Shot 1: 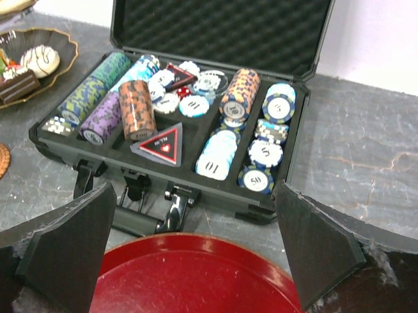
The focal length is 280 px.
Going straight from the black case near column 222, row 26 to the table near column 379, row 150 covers 28.9 centimeters.
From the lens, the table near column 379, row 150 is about 39.4 centimeters away.
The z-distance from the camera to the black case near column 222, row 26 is 43.2 centimeters.
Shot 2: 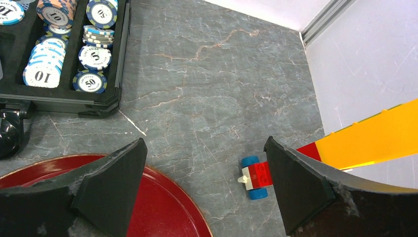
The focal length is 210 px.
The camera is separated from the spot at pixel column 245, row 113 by 38.5 centimeters.
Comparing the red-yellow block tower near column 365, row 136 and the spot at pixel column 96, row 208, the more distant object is the red-yellow block tower near column 365, row 136.
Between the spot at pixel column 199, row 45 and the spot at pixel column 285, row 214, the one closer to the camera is the spot at pixel column 285, row 214.
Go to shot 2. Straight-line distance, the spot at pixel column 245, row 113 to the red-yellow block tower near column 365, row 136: 22.3 centimeters.
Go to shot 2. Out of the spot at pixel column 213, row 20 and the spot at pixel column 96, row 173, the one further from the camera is the spot at pixel column 213, row 20.
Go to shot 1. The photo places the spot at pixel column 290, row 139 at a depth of 34.3 centimeters.
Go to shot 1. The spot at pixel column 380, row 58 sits 46.8 centimeters from the camera.
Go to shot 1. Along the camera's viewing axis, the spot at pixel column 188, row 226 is 32.6 centimeters out.
